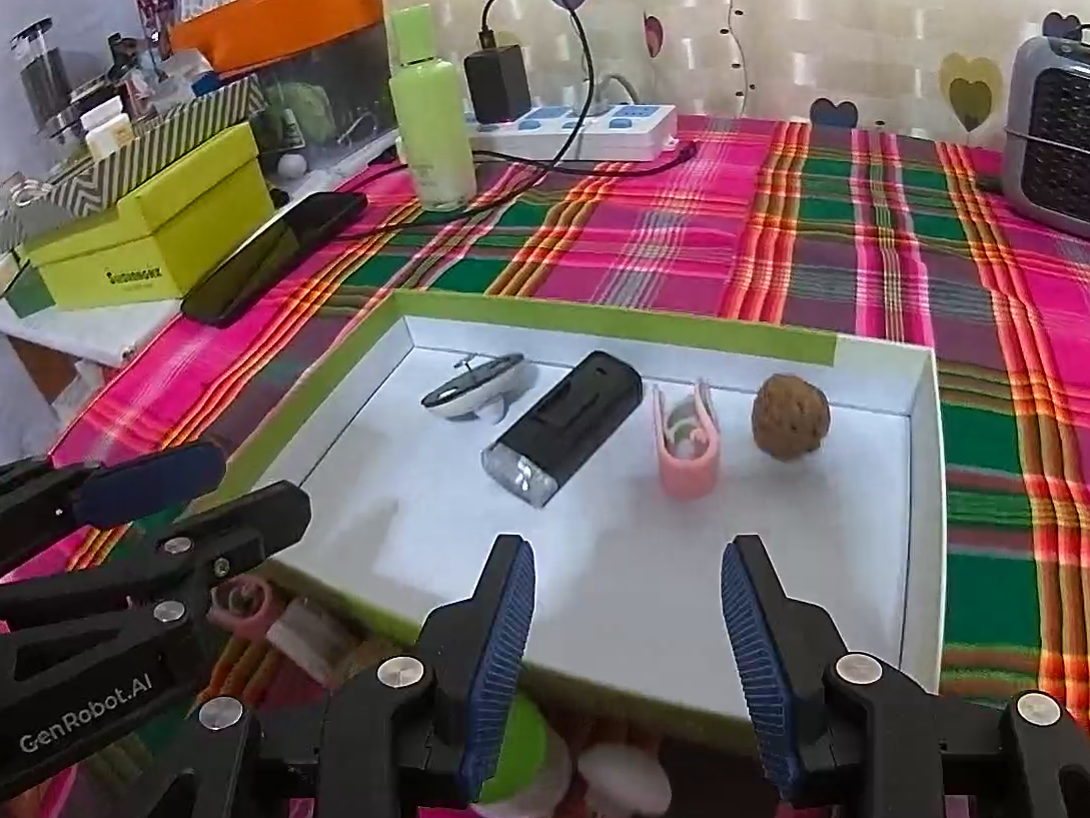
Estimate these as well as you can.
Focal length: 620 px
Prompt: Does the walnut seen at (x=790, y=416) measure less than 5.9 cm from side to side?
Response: yes

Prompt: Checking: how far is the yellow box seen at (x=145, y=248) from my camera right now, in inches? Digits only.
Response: 14.5

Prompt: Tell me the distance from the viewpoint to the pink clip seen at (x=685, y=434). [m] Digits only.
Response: 0.218

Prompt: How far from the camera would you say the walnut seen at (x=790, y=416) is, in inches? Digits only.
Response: 8.2

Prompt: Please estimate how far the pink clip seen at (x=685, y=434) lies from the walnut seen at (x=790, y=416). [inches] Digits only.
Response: 1.5

